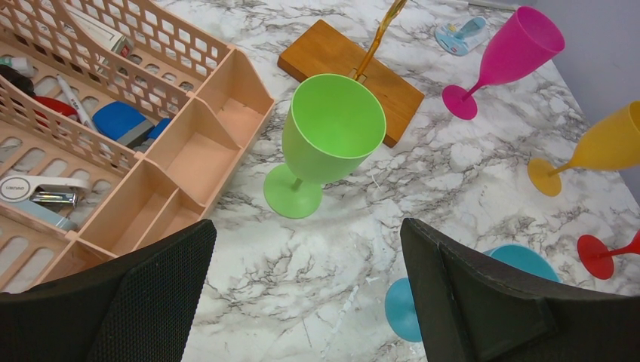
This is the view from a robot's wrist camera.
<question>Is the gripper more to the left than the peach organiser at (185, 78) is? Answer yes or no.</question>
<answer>no</answer>
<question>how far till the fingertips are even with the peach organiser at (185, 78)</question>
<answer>Roughly 294 mm.</answer>
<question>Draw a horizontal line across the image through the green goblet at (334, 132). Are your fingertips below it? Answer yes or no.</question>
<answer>Yes.</answer>
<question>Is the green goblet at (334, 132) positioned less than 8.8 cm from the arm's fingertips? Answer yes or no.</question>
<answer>no</answer>
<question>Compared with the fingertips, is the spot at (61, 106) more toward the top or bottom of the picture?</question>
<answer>Top.</answer>
